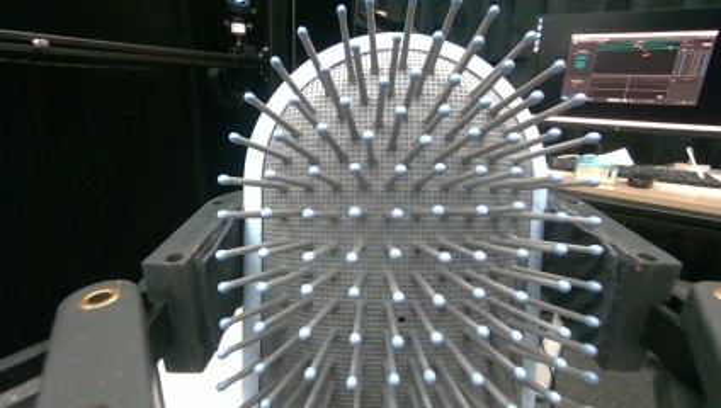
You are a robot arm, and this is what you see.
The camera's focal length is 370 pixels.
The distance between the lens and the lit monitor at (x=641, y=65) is 113 centimeters.
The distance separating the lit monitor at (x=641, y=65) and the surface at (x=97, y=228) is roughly 166 centimeters.
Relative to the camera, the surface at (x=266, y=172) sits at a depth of 9 centimeters.
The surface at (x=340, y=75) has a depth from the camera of 9 centimeters.
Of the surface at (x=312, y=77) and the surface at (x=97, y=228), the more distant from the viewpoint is the surface at (x=97, y=228).
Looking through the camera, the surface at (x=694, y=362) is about 6 centimeters away.
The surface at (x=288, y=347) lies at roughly 8 centimeters from the camera.
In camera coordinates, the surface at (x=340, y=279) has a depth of 9 centimeters.
